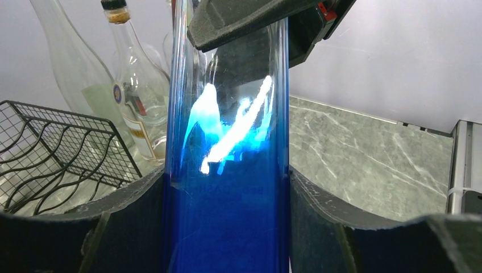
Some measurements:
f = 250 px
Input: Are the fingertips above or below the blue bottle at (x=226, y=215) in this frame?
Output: In the frame, the fingertips are above the blue bottle at (x=226, y=215).
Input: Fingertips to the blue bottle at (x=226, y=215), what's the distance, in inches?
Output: 1.6 in, roughly.
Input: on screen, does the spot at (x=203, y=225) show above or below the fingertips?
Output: The spot at (x=203, y=225) appears below the fingertips in the camera image.
